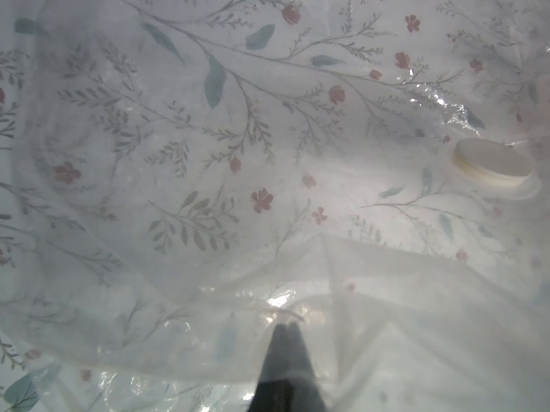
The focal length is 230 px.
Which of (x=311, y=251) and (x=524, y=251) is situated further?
(x=524, y=251)

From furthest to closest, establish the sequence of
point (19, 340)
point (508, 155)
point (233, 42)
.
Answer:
1. point (508, 155)
2. point (233, 42)
3. point (19, 340)

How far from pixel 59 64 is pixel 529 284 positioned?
403mm

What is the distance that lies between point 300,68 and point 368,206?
119 mm

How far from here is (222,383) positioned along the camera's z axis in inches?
5.99

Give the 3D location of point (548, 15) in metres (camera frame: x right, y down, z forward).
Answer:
(0.299, -0.195, 0.237)

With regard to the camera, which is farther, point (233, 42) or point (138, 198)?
point (233, 42)

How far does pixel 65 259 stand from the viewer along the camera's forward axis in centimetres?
14.9

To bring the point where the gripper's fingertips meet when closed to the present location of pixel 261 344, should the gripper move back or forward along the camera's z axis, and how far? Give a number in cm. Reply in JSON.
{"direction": "forward", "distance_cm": 6.3}

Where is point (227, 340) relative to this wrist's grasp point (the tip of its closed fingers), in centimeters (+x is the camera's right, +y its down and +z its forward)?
(-3.6, 3.4, 6.0)

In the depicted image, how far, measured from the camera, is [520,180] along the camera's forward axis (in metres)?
0.205

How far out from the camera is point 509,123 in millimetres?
212

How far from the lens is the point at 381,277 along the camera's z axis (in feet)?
0.574

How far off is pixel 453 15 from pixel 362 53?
11.3 centimetres

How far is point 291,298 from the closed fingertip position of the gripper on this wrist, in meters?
0.071

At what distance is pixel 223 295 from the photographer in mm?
159

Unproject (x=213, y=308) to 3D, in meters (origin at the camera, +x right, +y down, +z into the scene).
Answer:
(-0.041, 0.064, 0.157)

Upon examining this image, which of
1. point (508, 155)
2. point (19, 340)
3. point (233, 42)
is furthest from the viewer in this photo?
point (508, 155)

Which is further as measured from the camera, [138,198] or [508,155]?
[508,155]

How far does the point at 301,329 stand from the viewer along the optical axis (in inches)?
6.41

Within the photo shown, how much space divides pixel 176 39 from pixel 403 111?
192 millimetres

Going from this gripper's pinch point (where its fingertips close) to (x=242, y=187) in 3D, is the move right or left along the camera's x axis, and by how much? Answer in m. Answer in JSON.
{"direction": "left", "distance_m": 0.027}

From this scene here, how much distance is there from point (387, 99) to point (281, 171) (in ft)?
0.373

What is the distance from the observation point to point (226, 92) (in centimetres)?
17.7

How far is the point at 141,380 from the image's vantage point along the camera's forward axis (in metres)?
0.146

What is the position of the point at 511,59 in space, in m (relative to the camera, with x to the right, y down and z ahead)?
(0.240, -0.139, 0.221)

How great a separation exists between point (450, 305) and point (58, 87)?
0.324m
